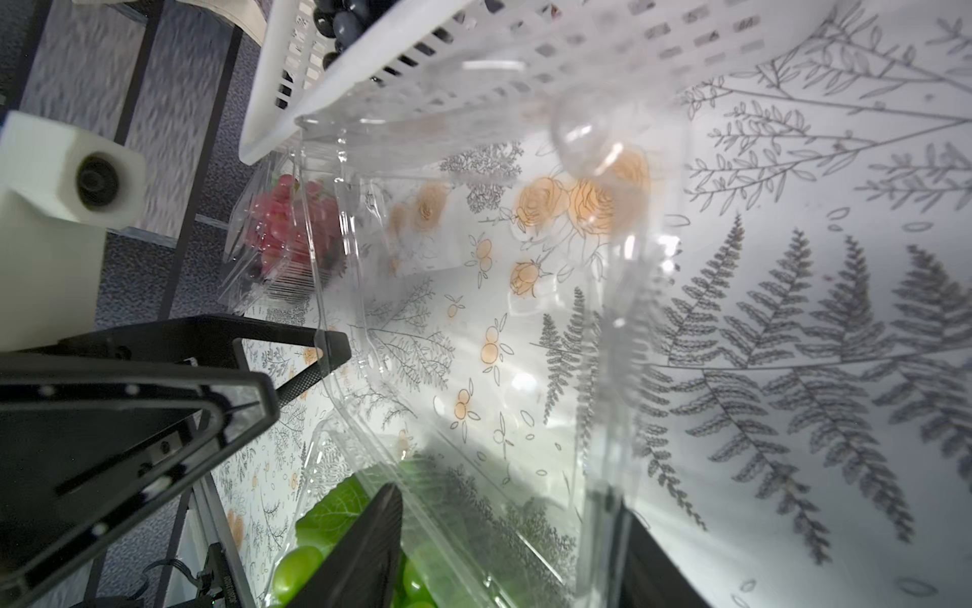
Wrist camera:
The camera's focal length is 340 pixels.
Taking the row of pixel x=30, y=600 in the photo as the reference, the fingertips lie above it.
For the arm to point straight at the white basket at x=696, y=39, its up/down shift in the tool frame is 4.4 in up.
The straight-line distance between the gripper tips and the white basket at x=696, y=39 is 5.8 in.
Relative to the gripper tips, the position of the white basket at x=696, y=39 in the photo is higher.
